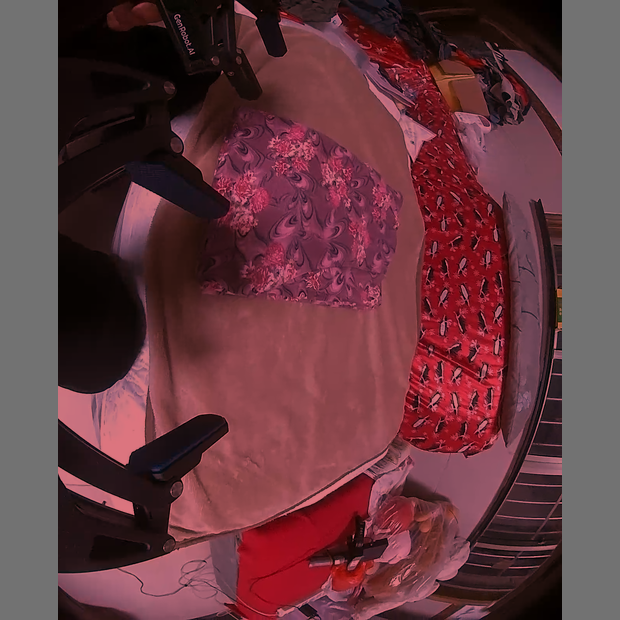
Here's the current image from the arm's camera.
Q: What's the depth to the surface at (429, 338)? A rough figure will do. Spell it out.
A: five hundred ninety-six millimetres
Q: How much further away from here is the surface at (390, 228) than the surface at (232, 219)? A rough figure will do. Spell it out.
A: one hundred fifty-one millimetres
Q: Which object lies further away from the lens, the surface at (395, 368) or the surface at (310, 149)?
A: the surface at (395, 368)
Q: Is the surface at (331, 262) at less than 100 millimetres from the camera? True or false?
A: false
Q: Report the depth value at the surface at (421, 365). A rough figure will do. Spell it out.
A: six hundred one millimetres
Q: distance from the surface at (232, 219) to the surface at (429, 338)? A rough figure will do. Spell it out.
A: six hundred three millimetres
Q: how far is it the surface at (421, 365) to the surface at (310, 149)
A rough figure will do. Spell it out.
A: six hundred four millimetres
